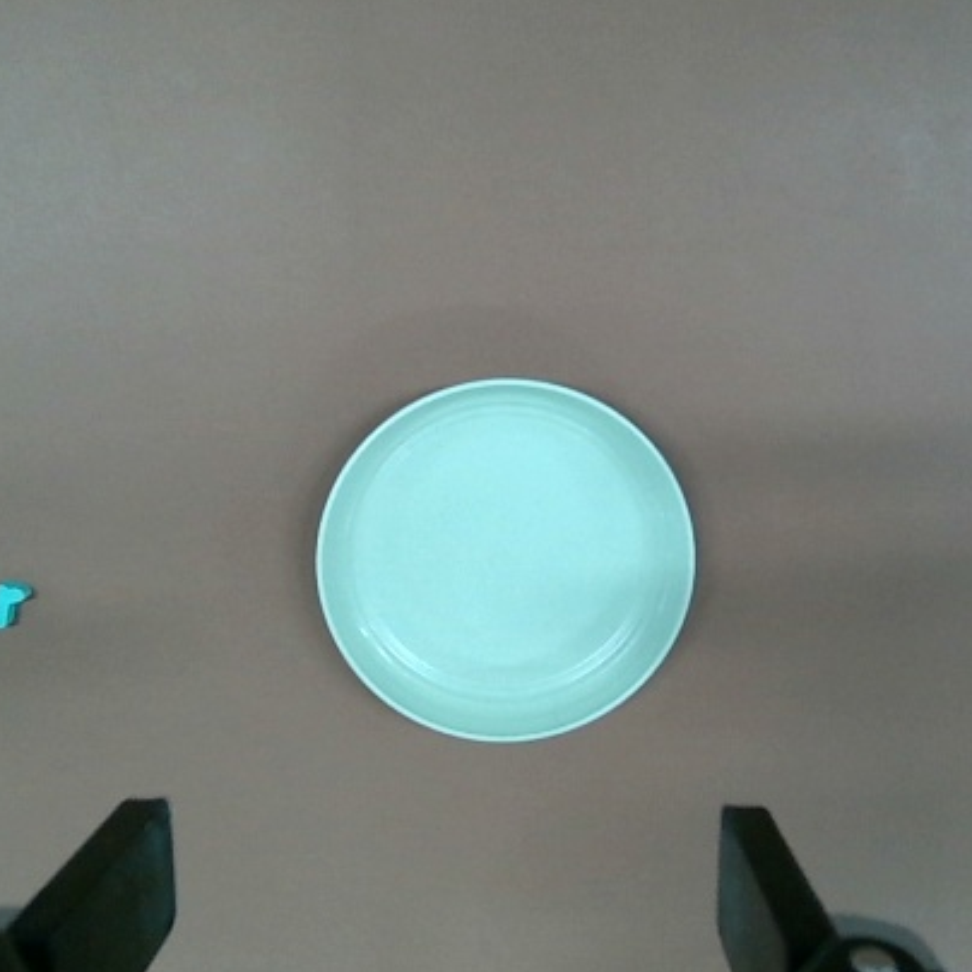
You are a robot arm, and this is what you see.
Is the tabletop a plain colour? Yes, plain brownish grey.
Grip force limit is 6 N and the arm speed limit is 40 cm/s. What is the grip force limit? The grip force limit is 6 N.
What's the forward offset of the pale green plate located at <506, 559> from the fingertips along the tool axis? In the pointing direction, the distance still to close between the jaws and the pale green plate located at <506, 559> is 34.1 centimeters.
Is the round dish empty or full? The round dish is empty.
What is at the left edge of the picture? It is a small bright turquoise object, only partly in view.
